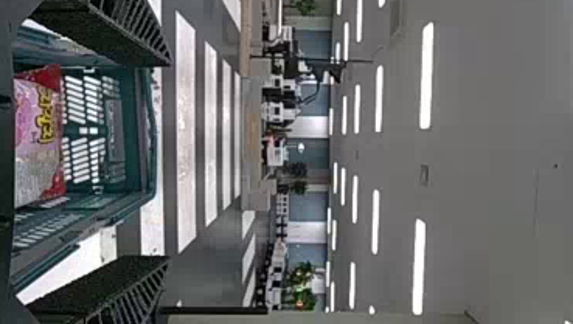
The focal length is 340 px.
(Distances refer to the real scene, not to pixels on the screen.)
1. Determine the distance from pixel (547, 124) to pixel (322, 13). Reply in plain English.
About 1263cm, straight-line.
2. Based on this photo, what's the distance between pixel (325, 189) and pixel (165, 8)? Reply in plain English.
Roughly 1173cm.
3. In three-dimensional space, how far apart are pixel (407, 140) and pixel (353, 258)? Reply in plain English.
roughly 496cm
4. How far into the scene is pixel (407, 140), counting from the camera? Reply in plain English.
I'd say 480cm.
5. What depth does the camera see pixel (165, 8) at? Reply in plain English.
Approximately 280cm.
